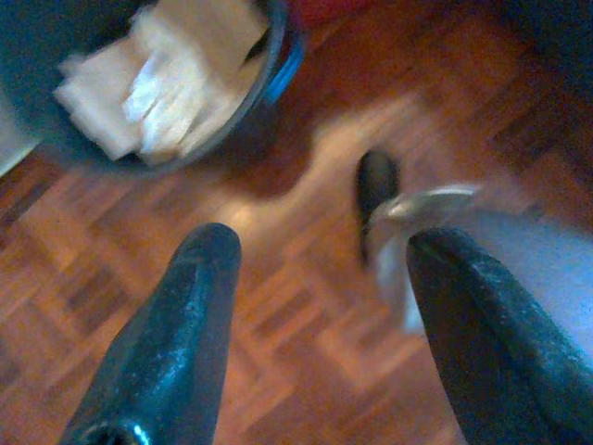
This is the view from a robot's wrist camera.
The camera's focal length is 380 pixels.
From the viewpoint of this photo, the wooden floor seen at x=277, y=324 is 629mm away.
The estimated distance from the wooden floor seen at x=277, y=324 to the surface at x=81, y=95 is 437mm.
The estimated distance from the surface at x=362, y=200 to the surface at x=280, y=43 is 313mm.
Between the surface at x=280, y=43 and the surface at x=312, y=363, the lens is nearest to the surface at x=280, y=43.
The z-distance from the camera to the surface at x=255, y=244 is 627mm.
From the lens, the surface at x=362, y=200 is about 599mm away.
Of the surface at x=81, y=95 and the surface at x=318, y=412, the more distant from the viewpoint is the surface at x=318, y=412.
